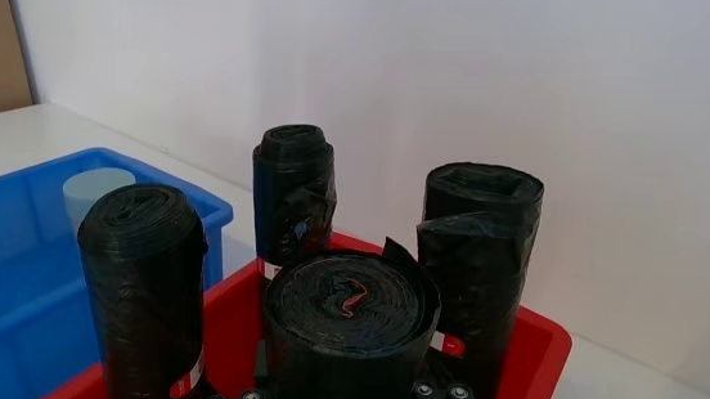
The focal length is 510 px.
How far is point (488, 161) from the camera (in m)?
0.360
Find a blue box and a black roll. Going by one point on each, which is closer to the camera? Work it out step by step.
Blue box: pixel (3, 319), depth ≈ 26.0 cm
Black roll: pixel (142, 245), depth ≈ 16.3 cm
Depths: 16.3 < 26.0
Closer: black roll
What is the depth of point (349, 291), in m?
0.135
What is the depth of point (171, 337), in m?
0.182
